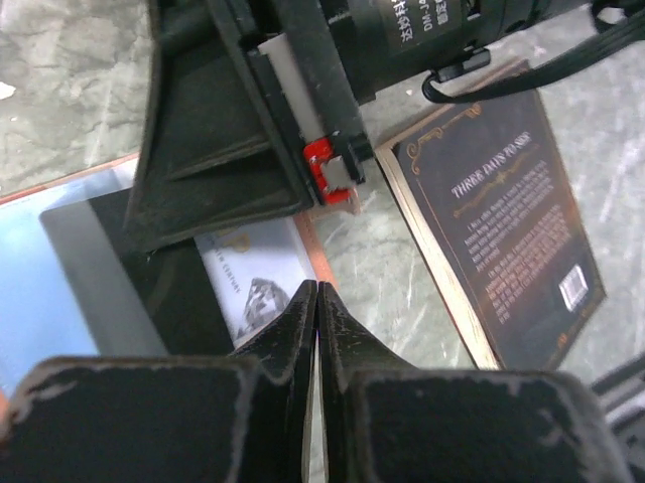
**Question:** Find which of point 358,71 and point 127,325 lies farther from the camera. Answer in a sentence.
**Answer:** Between point 358,71 and point 127,325, the one lying at greater depth is point 127,325.

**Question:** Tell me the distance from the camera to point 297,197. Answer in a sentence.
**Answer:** The estimated depth of point 297,197 from the camera is 12.5 centimetres.

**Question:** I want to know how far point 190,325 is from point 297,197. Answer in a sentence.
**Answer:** Point 190,325 and point 297,197 are 8.8 centimetres apart.

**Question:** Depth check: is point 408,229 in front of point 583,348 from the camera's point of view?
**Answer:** Yes.

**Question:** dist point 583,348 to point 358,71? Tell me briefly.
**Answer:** Straight-line distance, point 583,348 to point 358,71: 33.6 centimetres.

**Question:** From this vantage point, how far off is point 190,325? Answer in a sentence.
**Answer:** The camera sees point 190,325 at a depth of 17.6 centimetres.

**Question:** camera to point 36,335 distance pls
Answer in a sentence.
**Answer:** The depth of point 36,335 is 15.3 centimetres.

